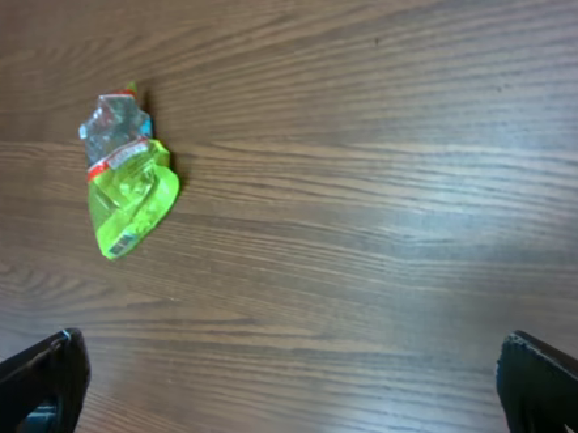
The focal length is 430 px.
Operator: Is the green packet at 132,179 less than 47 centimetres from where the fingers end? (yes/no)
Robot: Yes
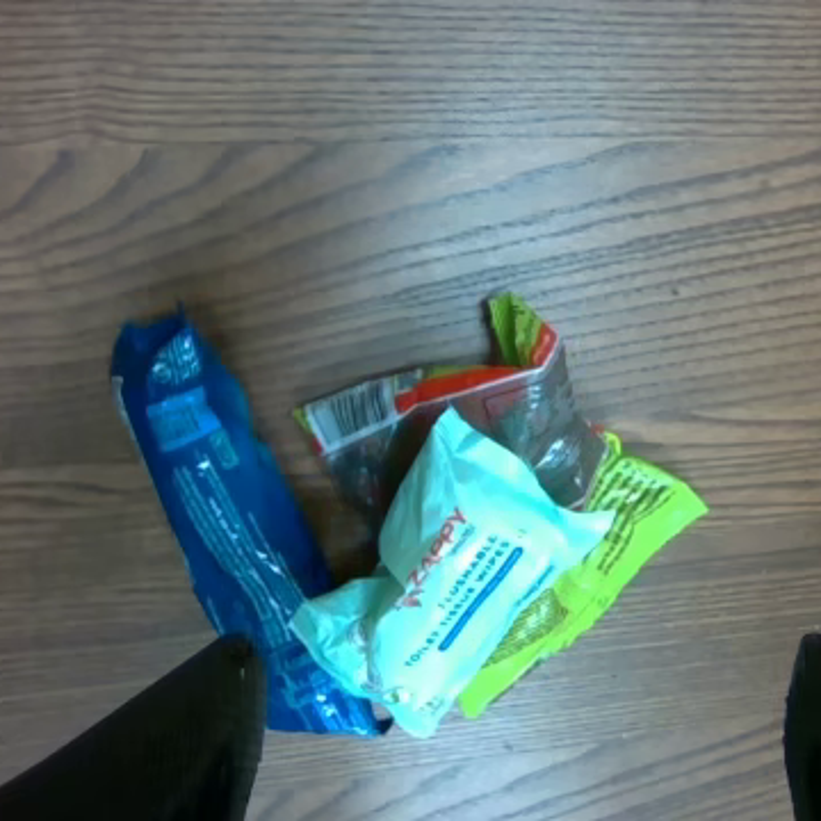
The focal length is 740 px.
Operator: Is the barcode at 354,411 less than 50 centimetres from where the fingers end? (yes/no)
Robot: Yes
